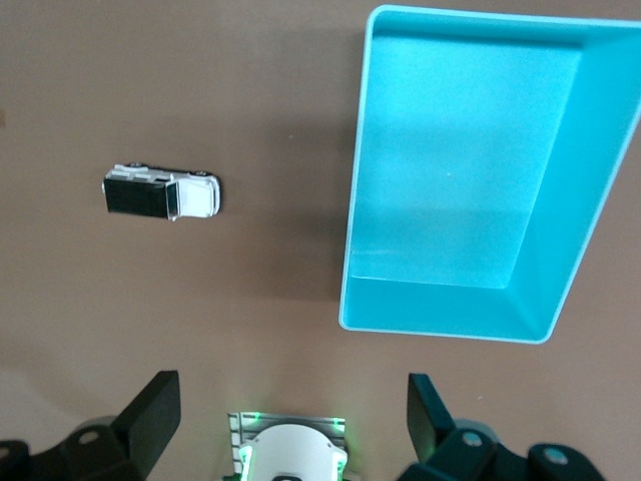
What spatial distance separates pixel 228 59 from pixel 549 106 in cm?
35.4

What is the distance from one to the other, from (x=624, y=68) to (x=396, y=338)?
1.323ft

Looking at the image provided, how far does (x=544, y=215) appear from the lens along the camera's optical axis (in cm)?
45.0

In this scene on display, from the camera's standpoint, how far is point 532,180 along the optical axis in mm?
459

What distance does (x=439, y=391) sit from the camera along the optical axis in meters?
0.606

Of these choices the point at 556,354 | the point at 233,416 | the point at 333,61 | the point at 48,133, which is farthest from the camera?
the point at 233,416

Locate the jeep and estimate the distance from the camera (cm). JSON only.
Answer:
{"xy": [161, 194], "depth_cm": 43.8}

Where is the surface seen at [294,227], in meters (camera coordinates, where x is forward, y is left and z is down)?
(0.497, 0.036, -0.018)

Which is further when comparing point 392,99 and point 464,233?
point 464,233

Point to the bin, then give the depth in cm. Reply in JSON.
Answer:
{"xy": [440, 322], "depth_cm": 45.5}

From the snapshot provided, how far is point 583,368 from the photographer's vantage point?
57.6 centimetres

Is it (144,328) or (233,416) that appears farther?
(233,416)

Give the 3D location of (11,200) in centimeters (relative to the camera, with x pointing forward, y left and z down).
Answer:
(49.6, 40.3, -5.3)

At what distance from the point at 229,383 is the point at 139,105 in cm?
42.3

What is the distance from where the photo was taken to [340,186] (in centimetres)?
47.1

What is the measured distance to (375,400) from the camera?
0.620 metres

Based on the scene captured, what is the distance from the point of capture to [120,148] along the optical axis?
1.521ft

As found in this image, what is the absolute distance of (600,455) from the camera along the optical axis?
2.152 feet

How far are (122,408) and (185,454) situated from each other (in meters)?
0.145
